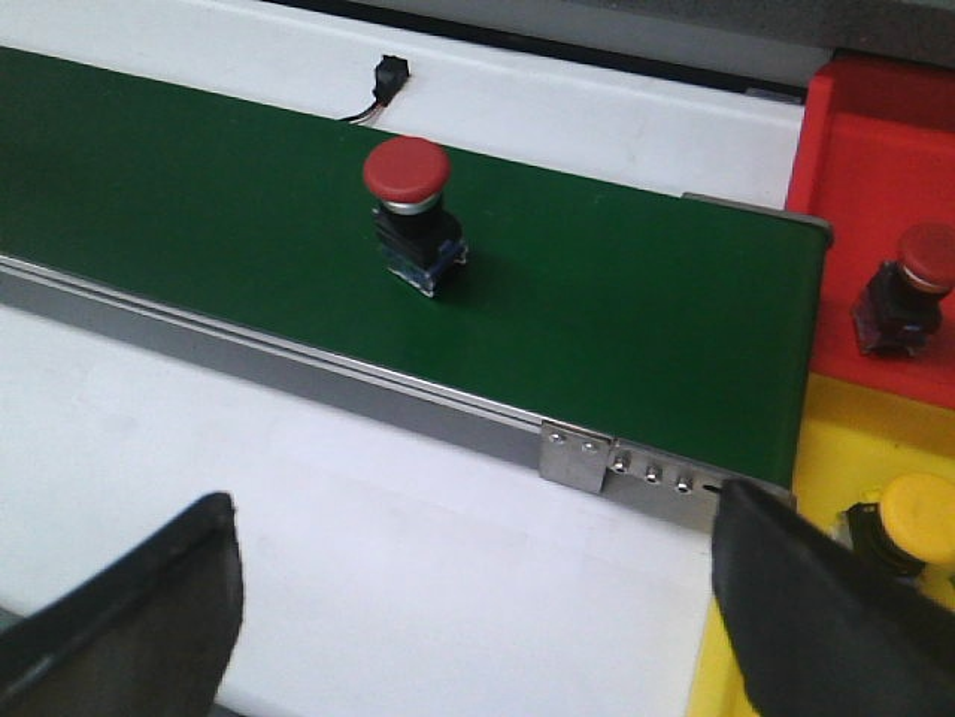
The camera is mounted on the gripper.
> How far apart sideways are the gripper tips and the red button at (905, 289), and in what direction?
right 211 mm
> How far from the tips of my gripper is the yellow button at (899, 529)?
approx. 248 mm
> Operator check: the yellow tray at (830, 448) left or right of TCP?
right
> After a 100 mm push forward along its pointing axis, is the end effector still shy of the yellow tray at (830, 448)? True or false?
true
